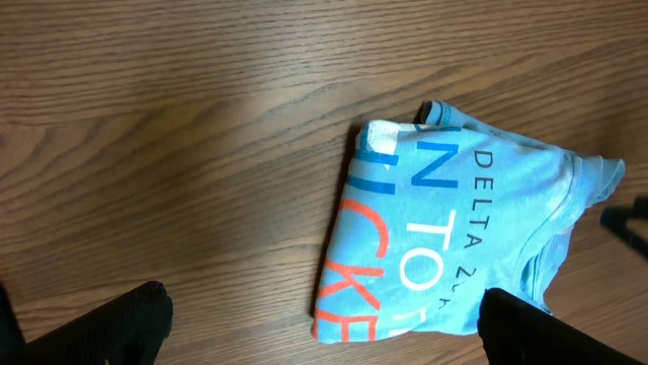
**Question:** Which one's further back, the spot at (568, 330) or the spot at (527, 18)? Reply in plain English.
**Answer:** Comparing how far the spot at (568, 330) and the spot at (527, 18) are from the camera, the farther is the spot at (527, 18).

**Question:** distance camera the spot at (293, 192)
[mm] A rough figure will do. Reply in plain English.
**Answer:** From the lens, the spot at (293, 192) is about 266 millimeters away.

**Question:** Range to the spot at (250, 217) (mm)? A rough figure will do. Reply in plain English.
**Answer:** The image puts the spot at (250, 217) at a depth of 263 millimeters.

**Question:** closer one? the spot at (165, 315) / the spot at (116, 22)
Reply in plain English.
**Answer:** Between the spot at (165, 315) and the spot at (116, 22), the one more in the foreground is the spot at (165, 315).

